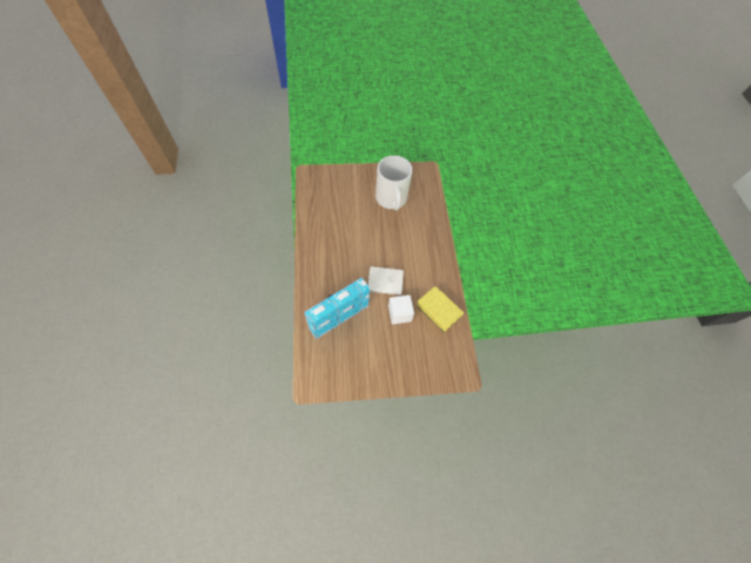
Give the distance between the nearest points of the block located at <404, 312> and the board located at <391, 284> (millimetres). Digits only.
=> 25
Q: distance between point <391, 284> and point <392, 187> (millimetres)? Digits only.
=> 251
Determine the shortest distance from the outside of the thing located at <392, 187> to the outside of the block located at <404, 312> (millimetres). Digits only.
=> 249
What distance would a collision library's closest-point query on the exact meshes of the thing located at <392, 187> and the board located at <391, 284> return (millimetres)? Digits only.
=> 164
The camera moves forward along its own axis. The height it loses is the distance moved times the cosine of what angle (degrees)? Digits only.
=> 27
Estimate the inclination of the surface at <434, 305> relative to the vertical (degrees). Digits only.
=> 89
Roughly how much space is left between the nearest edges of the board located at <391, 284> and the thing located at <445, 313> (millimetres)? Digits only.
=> 46
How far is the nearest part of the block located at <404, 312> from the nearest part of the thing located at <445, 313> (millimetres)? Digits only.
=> 21
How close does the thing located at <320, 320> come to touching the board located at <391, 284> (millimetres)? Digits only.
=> 22
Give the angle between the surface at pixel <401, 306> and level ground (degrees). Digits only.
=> 0
